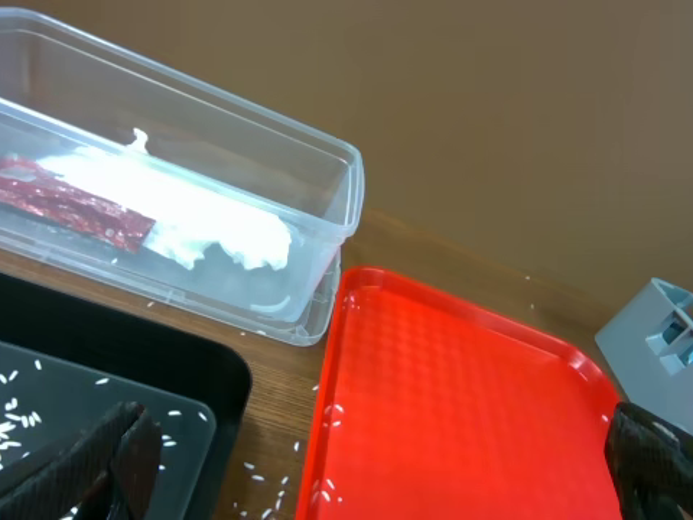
I'm wondering how far point <176, 20> is from point <465, 163>. Answer in centimeters.
about 37.6 centimetres
How far off is point <465, 163> from whoever took this picture, in centimeters?
about 59.2 centimetres
Can you estimate how far point <348, 221> is from point <303, 432>, in centimeters?
about 14.8 centimetres
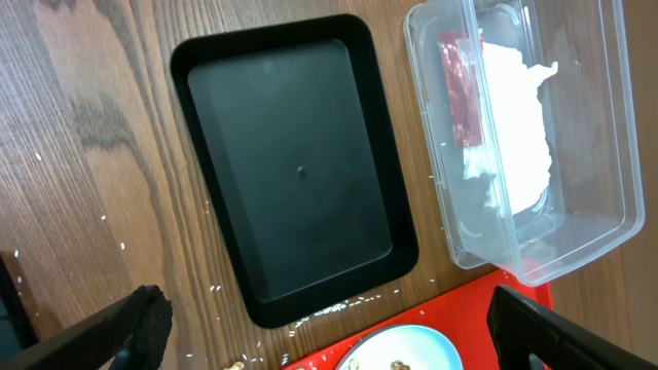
I'm wondering how far point <80, 97> is from point <410, 187>. Answer in centimeters.
about 34.1 centimetres
How far off is point <289, 183> from whoever took this picture, in centimeters?
about 35.2 centimetres
Can you estimate how far point <519, 61> is from point <565, 334>, in centimeters?
about 43.4 centimetres
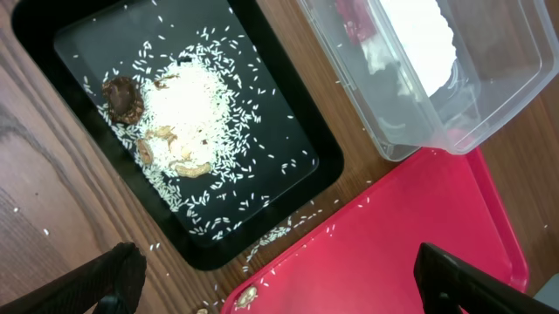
I'm wondering how far point <90, 276> is from point <534, 174>. Answer in centimeters.
about 59.7 centimetres
How far off is point <90, 276> from whoever took this picture, in centimeters?
about 7.0 centimetres
Can you estimate how far point <156, 257> is from point <337, 92>, in centimeters?
about 27.0 centimetres
